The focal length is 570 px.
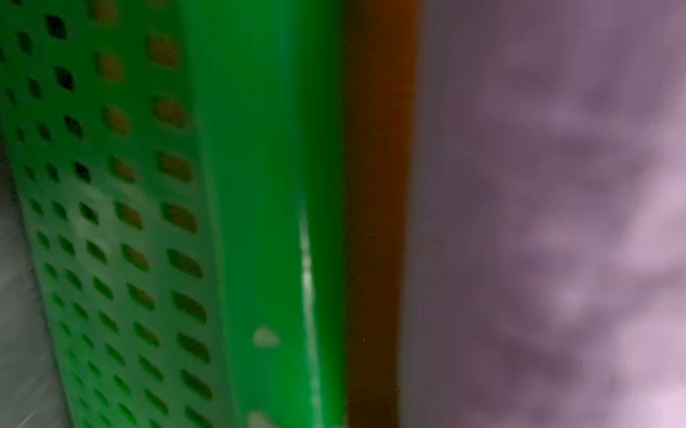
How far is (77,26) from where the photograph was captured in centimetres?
8.8

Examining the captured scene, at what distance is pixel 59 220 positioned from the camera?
4.46 inches

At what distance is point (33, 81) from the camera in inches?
4.02

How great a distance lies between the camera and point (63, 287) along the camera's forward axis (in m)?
0.12

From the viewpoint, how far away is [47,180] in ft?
0.36

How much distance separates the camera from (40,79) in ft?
0.32

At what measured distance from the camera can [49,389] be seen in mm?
151
